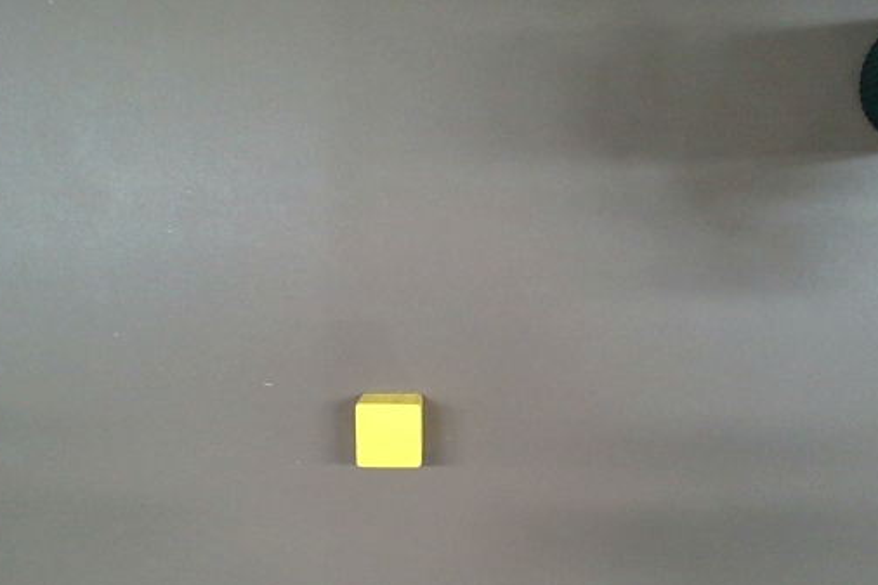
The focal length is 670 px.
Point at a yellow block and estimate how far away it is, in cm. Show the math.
Position in the image: (389, 433)
Edges: (354, 430), (424, 430)
Apparent size = 424 - 354 = 70 px
True size ≈ 5.2 cm
Depth = focal length × true size / apparent size = 670 × 5.2 / 70 = 49.8 cm
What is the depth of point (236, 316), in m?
0.54
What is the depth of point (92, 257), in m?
0.54
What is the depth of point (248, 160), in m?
0.52
